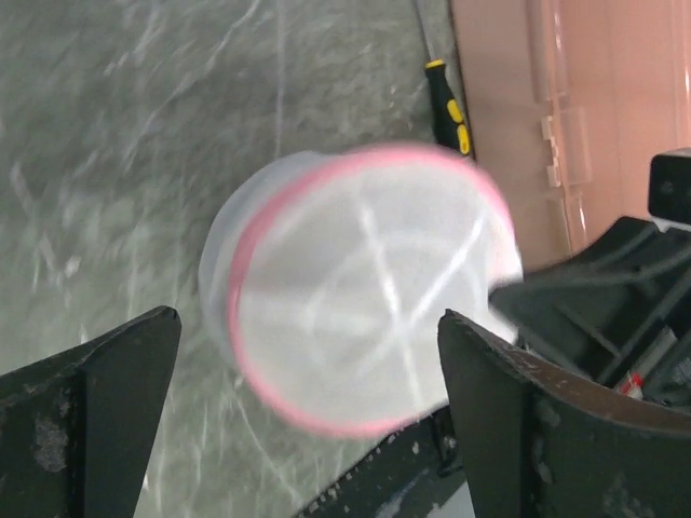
the bag at <366, 297>/the point at <514, 412> closer to camera: point at <514, 412>
measured distance the bag at <366, 297> to the point at <514, 412> (m): 0.12
the point at <583, 367> depth estimate (m): 0.25
the point at <411, 332> z-depth (m): 0.22
the point at <583, 367> / the point at <411, 332> distance (m): 0.10
3D distance between the point at <192, 447> and the point at <588, 173> (m): 0.41
range the point at <92, 241> to the point at <642, 394> (m): 0.32
the point at <192, 447> distance from lens (m): 0.32
